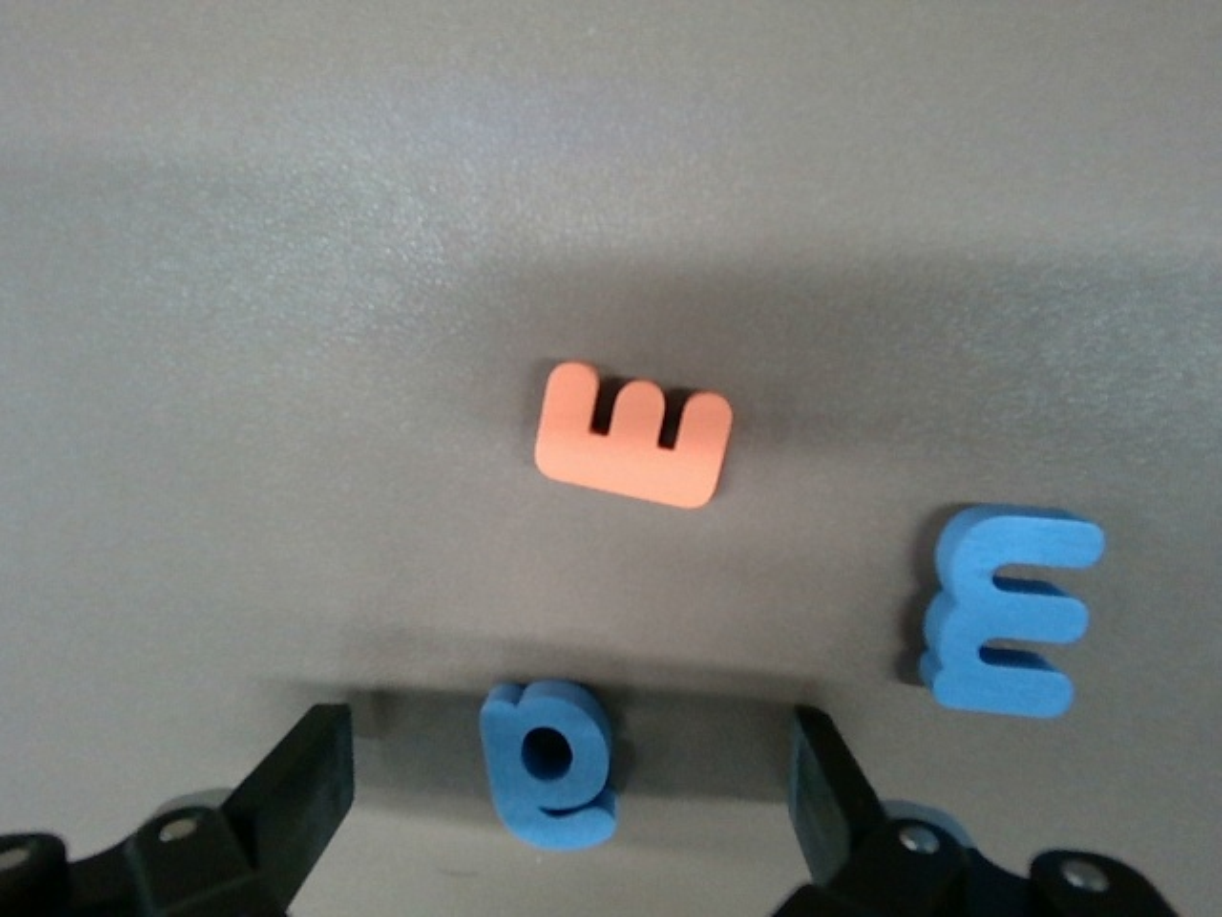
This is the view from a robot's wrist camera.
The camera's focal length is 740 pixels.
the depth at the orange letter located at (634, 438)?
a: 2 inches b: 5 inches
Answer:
b
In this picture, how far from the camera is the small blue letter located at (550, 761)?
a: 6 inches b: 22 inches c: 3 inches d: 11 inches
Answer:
a
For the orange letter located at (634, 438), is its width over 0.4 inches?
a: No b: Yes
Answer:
b
